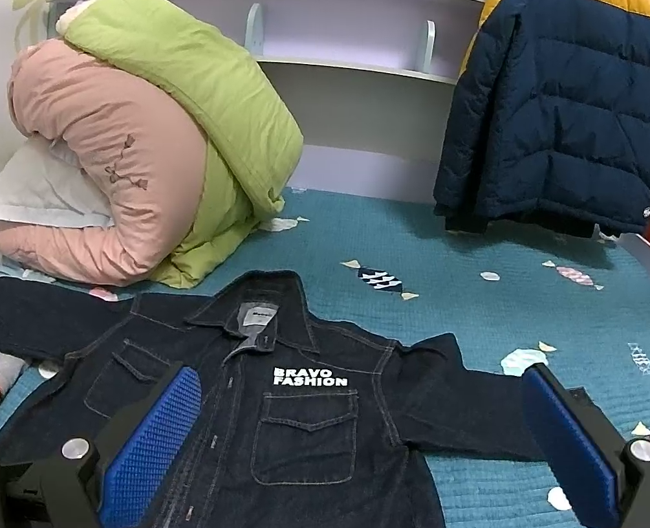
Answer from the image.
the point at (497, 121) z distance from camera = 69.6 centimeters
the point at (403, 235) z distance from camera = 94.8 centimeters
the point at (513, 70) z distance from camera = 63.6 centimeters
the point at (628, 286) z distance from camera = 78.9 centimeters
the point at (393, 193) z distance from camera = 114.4 centimeters
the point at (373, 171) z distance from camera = 112.1 centimeters
